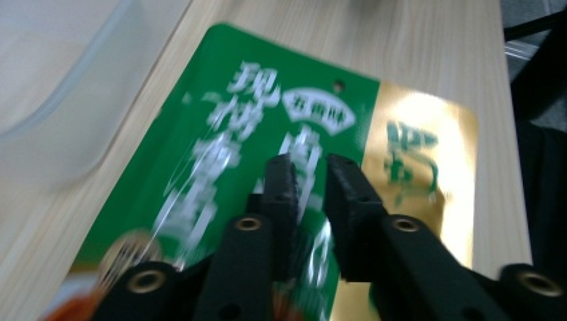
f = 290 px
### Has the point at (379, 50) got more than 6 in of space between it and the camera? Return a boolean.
true

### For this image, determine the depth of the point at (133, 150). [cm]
That's 14.1 cm.

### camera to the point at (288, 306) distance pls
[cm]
Its depth is about 11.3 cm.

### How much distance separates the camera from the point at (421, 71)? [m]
The depth is 0.188 m.

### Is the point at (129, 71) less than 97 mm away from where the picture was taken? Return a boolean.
false

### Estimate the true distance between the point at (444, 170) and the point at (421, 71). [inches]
Just about 2.9 in.

